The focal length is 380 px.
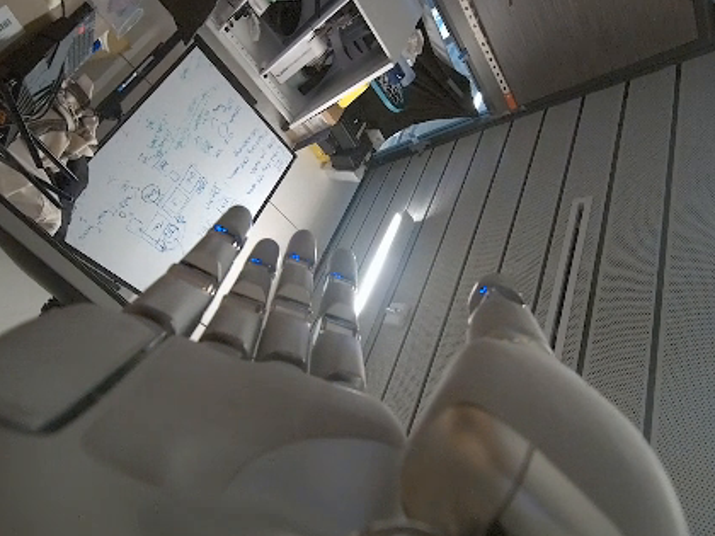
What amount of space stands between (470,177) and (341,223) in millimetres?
1070

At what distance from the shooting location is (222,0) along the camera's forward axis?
2.07 metres

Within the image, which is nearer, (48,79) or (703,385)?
(48,79)

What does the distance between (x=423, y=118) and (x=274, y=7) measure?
102.1 cm

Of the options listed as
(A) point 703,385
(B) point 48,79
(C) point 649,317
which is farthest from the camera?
(C) point 649,317

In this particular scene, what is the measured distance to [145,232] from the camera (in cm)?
183.7

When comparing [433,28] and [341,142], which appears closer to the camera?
[433,28]

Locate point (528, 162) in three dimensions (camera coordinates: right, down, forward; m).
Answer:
(0.911, -0.517, 2.012)

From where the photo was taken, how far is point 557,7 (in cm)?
175.3

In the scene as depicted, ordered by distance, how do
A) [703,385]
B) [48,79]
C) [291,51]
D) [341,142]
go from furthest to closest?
1. [341,142]
2. [291,51]
3. [703,385]
4. [48,79]

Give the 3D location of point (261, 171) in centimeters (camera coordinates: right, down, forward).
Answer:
(-56.4, -52.5, 221.7)

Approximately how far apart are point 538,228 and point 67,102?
6.052ft

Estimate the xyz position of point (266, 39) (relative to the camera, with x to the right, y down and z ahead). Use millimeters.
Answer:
(-544, -1260, 2268)

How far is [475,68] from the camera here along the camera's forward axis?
213.2 centimetres

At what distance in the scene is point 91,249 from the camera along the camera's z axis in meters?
1.69

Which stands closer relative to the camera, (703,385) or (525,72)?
(703,385)

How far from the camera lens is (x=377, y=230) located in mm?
2588

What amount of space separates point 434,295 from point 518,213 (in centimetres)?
55.4

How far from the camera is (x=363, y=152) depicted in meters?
2.61

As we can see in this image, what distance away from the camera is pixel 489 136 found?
2343 millimetres

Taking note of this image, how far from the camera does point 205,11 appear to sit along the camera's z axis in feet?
2.42

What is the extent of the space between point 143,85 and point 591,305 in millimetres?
2191

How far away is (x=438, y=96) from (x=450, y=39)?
26.7cm
